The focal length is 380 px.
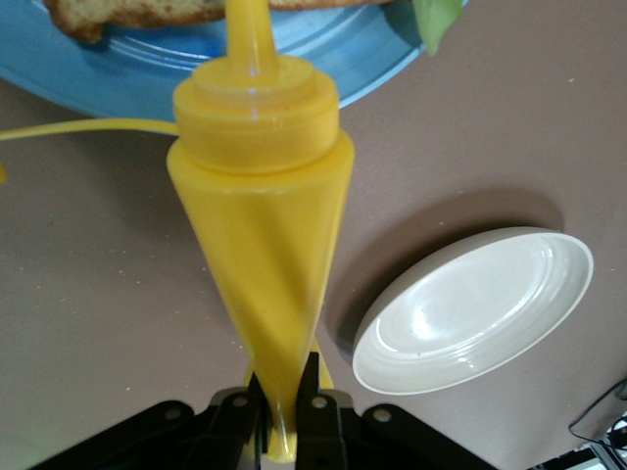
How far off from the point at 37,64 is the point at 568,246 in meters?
0.310

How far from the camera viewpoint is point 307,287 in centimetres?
9.8

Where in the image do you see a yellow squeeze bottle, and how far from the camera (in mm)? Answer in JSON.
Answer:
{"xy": [260, 284], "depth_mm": 91}

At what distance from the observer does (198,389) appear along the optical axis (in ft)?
0.994

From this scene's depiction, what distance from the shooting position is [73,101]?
0.124 meters

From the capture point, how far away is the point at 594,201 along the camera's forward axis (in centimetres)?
27.5

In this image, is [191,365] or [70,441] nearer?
[191,365]

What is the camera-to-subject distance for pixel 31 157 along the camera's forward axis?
155 millimetres

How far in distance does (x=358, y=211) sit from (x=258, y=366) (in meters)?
0.127

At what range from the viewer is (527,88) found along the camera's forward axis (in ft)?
0.647

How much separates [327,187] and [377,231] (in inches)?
6.02

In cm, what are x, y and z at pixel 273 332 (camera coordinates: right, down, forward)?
(-1.2, 2.6, 10.4)

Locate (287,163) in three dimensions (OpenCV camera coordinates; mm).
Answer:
(-6, -16, 80)

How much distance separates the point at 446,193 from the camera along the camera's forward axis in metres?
0.230

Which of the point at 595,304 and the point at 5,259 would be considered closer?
the point at 5,259

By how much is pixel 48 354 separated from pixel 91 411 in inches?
3.09

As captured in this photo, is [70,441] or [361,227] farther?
[70,441]

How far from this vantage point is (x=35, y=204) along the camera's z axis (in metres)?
0.169
